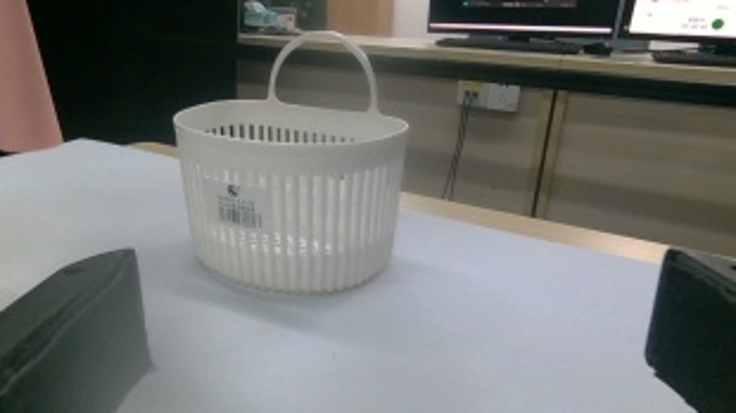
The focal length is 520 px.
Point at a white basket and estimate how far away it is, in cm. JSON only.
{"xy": [290, 167], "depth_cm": 29.2}
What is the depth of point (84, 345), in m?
0.070
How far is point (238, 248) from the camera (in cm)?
32.5
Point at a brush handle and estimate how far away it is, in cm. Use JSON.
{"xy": [24, 117], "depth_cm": 26.2}
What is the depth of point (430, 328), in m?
0.301
